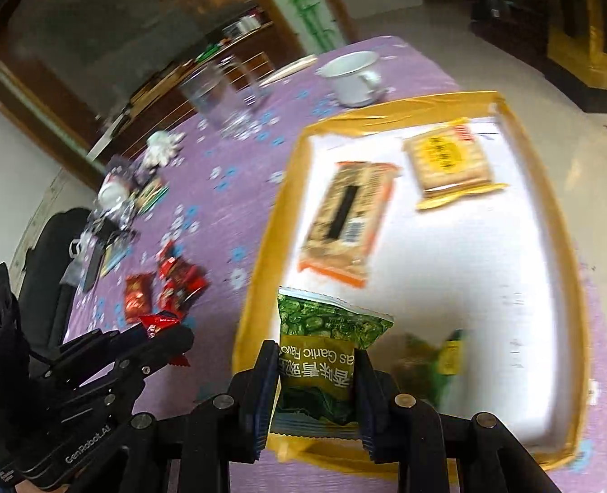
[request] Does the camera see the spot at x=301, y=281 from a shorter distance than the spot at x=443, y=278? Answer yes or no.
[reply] no
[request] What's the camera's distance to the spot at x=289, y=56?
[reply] About 1028 mm from the camera.
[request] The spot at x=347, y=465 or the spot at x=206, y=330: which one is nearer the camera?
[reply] The spot at x=347, y=465, it seems.
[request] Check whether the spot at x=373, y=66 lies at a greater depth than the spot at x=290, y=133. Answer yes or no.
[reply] no
